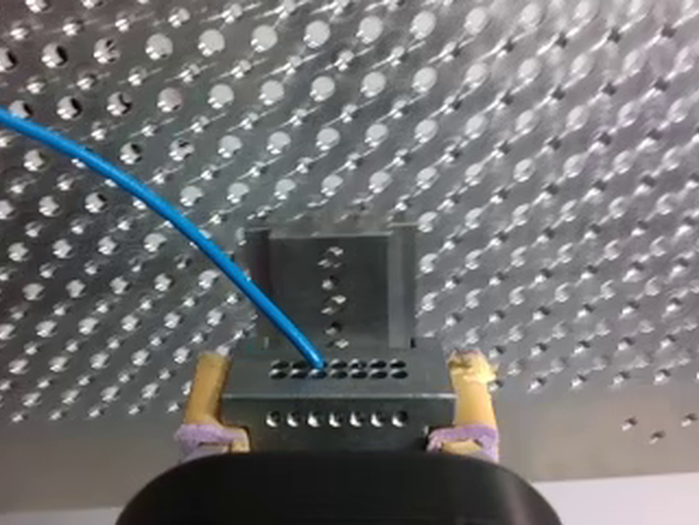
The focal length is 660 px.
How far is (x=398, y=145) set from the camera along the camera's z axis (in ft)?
1.014

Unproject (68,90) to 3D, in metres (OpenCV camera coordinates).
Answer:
(-0.127, -0.077, 0.297)

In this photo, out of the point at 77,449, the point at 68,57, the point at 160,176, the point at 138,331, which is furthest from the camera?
the point at 77,449

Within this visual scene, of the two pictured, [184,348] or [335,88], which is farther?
[184,348]

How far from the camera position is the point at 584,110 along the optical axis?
30.2 centimetres

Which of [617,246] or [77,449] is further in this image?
[77,449]

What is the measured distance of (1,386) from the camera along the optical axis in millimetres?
371

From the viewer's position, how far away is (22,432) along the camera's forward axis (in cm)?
38.5

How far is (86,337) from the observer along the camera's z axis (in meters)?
0.357

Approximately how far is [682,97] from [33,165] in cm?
30.1

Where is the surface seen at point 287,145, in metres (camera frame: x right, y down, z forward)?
(-0.029, -0.055, 0.309)

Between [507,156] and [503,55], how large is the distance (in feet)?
0.150

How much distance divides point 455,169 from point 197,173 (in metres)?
0.123

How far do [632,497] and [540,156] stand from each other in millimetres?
231

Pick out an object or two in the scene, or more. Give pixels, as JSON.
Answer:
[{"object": "grey drilled metal connector block", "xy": [337, 407]}, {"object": "thin blue cable", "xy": [92, 160]}]

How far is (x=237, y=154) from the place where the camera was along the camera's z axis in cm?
31.1

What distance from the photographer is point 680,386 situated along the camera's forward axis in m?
0.369

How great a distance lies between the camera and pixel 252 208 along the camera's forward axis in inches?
12.76
